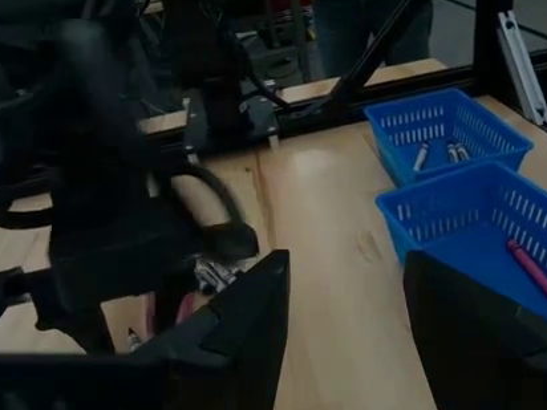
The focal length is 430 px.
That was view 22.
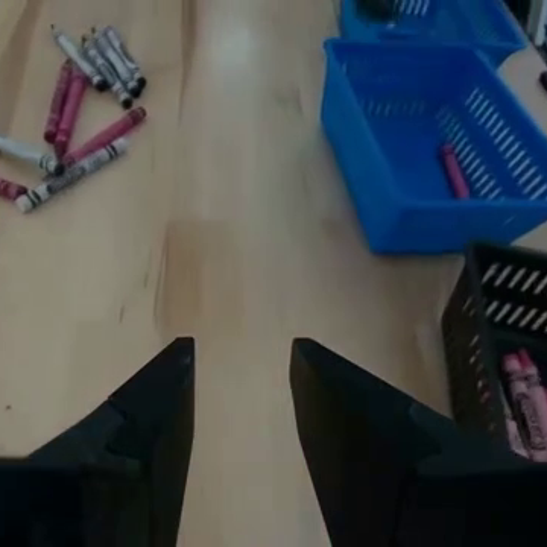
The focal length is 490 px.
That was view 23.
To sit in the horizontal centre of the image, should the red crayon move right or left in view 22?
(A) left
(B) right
A
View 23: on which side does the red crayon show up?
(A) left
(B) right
A
